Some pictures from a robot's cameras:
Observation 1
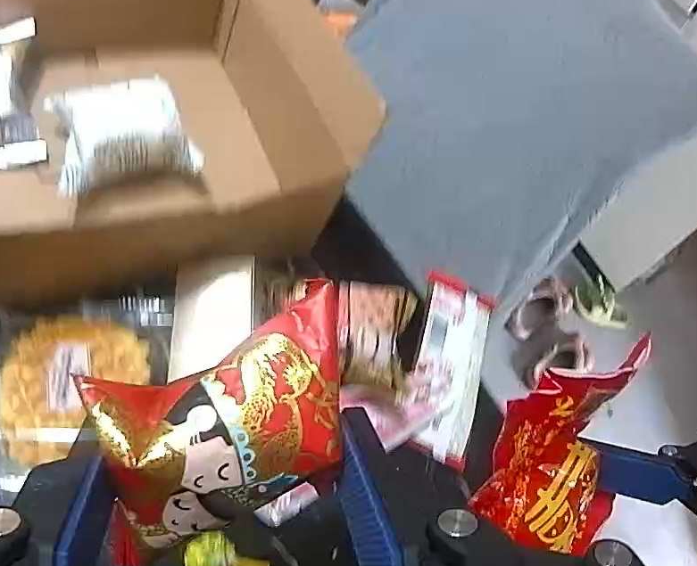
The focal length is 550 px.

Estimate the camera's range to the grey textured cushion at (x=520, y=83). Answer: Roughly 60.3 cm.
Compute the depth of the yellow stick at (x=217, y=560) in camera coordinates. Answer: Roughly 24.1 cm.
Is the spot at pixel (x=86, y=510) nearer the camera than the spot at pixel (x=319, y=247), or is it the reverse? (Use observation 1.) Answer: The spot at pixel (x=86, y=510).
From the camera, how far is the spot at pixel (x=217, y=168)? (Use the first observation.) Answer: Roughly 38.6 cm.
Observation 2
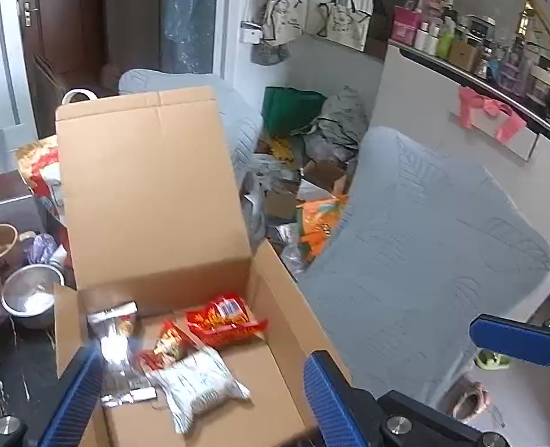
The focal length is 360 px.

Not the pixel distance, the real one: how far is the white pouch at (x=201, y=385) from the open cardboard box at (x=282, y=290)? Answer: Roughly 14.5 cm.
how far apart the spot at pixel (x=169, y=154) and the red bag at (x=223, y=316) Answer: Roughly 23.3 cm.
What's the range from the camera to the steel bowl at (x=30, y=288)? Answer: Roughly 42.7 cm.
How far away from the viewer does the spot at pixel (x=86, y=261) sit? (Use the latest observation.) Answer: Roughly 38.4 cm.
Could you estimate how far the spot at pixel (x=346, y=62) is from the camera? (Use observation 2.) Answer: Roughly 199.2 cm.
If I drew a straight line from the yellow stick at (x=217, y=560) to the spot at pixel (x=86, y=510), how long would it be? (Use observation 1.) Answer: Roughly 19.5 cm.
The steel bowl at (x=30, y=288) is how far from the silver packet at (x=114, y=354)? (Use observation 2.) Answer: Roughly 19.2 cm.
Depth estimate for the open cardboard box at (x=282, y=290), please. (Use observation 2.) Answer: Roughly 42.0 cm.
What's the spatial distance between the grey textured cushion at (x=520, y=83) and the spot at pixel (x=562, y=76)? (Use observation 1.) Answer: Roughly 5.3 cm.
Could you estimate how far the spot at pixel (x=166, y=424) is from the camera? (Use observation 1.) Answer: Roughly 9.5 cm.
